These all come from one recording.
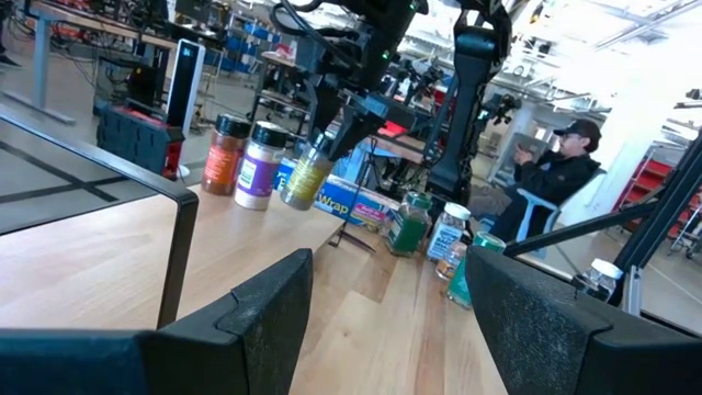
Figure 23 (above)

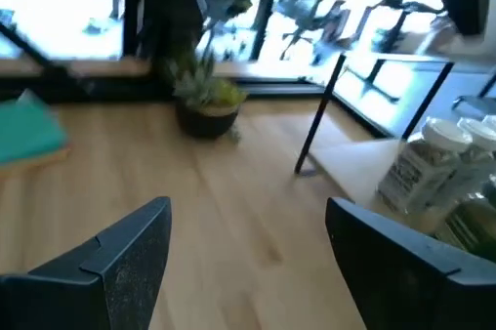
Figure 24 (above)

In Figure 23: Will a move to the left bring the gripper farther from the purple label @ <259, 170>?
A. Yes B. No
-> B.
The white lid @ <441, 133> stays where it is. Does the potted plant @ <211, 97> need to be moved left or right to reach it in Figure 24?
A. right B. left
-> A.
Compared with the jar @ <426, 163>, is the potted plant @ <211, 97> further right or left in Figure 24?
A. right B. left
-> B.
